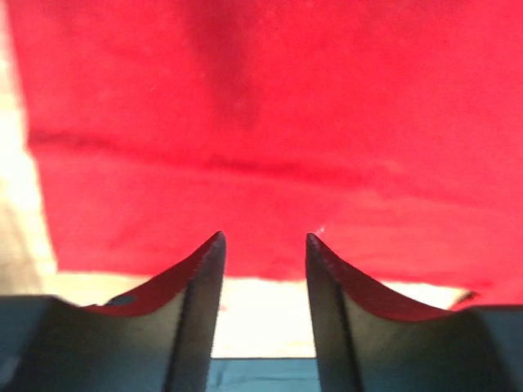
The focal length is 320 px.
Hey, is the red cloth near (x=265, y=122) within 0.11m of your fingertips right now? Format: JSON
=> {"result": true}
